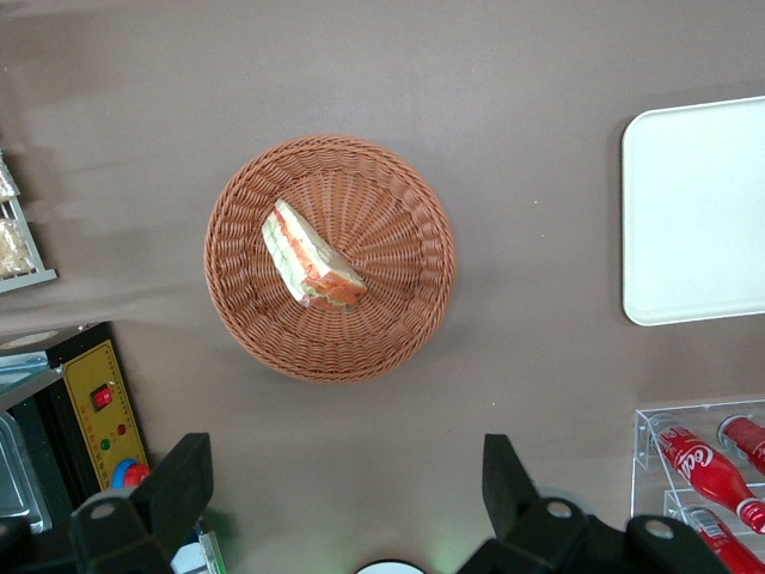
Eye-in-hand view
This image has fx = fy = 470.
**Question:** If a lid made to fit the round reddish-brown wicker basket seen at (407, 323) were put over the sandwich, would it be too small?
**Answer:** no

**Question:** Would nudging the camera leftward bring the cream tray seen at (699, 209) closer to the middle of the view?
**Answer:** no

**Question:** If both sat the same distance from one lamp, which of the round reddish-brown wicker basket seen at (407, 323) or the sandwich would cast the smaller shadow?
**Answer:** the sandwich

